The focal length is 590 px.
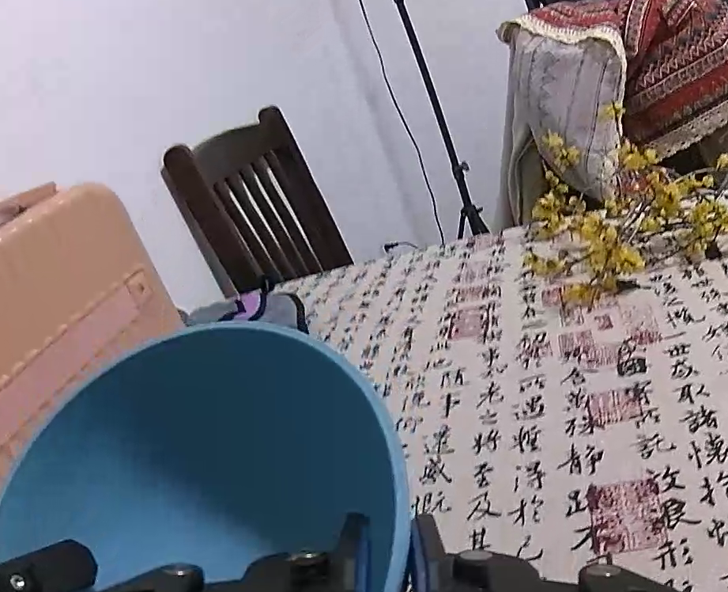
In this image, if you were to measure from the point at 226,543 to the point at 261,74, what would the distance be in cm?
122.5

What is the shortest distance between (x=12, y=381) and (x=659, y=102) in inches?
41.86

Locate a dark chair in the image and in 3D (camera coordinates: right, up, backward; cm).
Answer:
(260, 198), at (-19.0, 18.3, -107.0)

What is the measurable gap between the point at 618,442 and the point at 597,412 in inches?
1.26

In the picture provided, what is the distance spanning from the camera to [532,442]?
0.335 meters

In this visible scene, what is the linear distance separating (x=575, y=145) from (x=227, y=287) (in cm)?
61.7

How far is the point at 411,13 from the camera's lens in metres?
1.605

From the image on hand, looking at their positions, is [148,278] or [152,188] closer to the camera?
[148,278]

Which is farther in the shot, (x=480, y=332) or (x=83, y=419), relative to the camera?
(x=480, y=332)

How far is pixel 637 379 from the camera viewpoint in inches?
13.88

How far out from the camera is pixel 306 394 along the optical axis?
0.569 feet

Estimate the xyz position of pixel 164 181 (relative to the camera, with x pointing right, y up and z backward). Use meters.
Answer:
(-0.307, 0.183, -0.868)

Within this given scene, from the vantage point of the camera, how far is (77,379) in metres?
0.430

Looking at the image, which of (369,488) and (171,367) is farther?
(171,367)

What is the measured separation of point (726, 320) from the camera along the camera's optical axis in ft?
1.224

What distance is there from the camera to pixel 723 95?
912 mm

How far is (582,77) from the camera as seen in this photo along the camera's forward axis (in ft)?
2.987

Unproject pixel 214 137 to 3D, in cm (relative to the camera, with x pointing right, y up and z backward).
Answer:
(-26.2, 28.5, -99.5)
